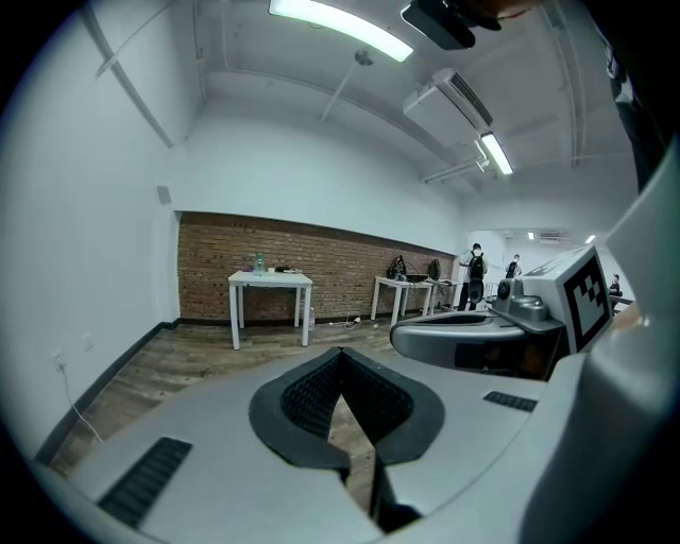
- is pixel <420, 242> nearer to camera compared to the small greenish bottle at pixel <258, 262>
= Nope
- Ranking pixel <317, 160> and the white table at pixel <270, 281> by distance from the camera, which comes out farther?
= pixel <317, 160>
- Could you tell me how far apart pixel <281, 137> and the white table at pixel <270, 281> really are? In feet, please.
= 5.9
- distance from camera to pixel <320, 214>? In feet, please.
= 6.6
